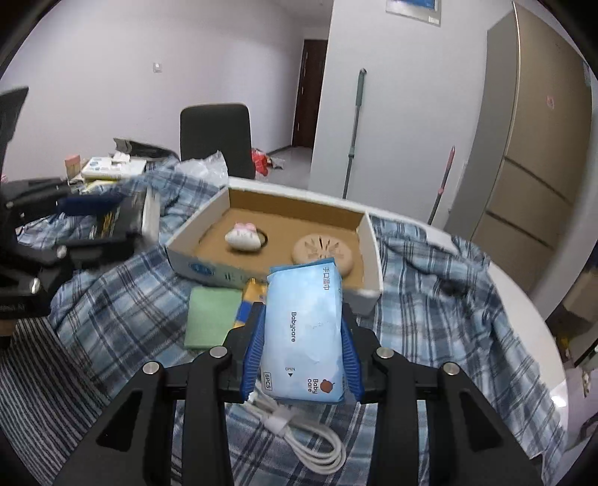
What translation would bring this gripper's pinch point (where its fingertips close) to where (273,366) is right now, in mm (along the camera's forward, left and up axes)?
(-29, 13, -20)

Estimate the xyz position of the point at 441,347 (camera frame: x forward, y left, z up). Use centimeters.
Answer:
(20.5, -16.1, -11.0)

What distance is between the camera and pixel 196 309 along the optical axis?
0.207 meters

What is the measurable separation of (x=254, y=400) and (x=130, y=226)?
0.151 meters

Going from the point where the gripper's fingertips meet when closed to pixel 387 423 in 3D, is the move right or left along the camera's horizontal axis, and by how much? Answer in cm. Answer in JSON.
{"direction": "right", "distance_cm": 2.2}

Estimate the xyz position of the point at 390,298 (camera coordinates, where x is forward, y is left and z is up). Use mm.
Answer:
(270, -117, -61)

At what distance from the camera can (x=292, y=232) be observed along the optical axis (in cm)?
35.6

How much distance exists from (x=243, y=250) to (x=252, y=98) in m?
2.915

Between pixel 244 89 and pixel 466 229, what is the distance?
2.678 m

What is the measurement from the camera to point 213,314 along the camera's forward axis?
208 mm

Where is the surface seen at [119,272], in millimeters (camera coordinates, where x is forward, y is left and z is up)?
(222, 224, -29)

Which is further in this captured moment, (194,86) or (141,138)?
(194,86)

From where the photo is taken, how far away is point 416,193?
49.35 inches

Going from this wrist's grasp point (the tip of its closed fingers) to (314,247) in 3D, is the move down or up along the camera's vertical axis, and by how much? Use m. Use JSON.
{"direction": "up", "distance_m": 0.040}

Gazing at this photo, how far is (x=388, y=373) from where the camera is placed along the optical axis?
6.5cm

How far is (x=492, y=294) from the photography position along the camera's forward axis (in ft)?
0.707

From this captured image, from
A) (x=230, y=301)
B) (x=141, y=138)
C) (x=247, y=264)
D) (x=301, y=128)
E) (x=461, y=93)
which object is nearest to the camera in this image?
(x=230, y=301)

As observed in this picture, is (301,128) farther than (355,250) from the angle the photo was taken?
Yes

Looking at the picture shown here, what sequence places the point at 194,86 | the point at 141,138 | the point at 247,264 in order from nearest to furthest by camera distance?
the point at 247,264 < the point at 141,138 < the point at 194,86

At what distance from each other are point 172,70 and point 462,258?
2.203 m

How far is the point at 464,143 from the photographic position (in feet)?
3.169

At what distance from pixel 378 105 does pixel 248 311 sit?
134.1 centimetres

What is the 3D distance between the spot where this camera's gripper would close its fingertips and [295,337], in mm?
26

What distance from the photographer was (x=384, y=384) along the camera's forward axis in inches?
2.52

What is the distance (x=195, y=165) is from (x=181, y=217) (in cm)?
15.4

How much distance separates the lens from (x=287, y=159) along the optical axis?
132.59 inches

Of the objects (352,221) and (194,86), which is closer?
(352,221)
